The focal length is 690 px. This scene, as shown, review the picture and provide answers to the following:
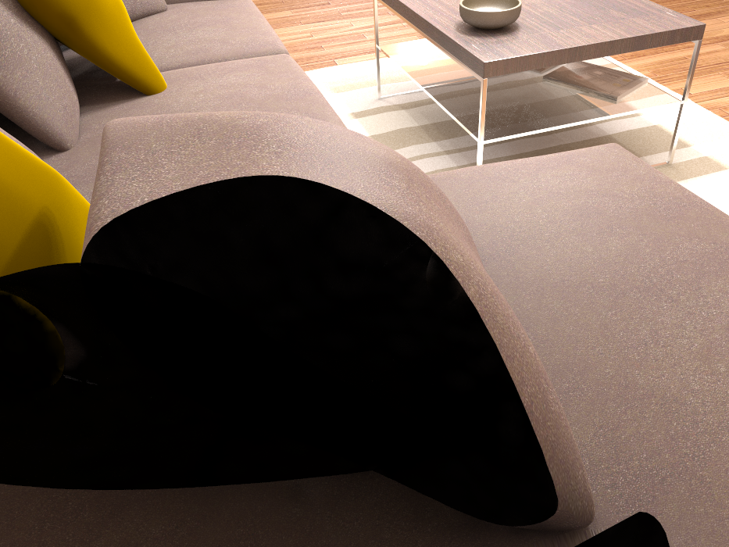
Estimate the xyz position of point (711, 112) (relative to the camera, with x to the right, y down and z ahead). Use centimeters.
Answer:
(156, -73, 311)

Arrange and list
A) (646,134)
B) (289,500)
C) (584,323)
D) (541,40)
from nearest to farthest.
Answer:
(289,500), (584,323), (541,40), (646,134)

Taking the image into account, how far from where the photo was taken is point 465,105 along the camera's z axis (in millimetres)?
2665

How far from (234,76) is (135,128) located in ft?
3.81

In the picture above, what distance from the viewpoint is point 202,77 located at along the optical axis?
2210mm

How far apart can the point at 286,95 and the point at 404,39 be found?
2.26 m

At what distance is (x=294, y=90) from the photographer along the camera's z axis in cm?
211

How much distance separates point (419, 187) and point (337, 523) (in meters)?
0.50

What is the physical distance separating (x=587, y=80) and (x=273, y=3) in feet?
9.15

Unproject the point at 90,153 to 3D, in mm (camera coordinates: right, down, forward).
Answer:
(-723, -317, 1829)

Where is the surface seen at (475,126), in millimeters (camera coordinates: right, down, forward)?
(403, -531, 2509)

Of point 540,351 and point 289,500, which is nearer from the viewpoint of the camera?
point 289,500

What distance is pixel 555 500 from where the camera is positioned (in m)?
0.93

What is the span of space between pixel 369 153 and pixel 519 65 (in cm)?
140

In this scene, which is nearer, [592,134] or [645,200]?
[645,200]

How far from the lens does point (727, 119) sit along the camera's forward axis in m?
3.06

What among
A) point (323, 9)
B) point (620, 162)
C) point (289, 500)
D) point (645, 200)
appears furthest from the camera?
point (323, 9)

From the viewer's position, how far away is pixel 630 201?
1491mm

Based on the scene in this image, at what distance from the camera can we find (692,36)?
2428 mm

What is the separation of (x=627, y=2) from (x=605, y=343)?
2.00 metres

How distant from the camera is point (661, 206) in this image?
1483 mm

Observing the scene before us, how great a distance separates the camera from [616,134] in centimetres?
298

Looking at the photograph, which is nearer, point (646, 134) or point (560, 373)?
point (560, 373)
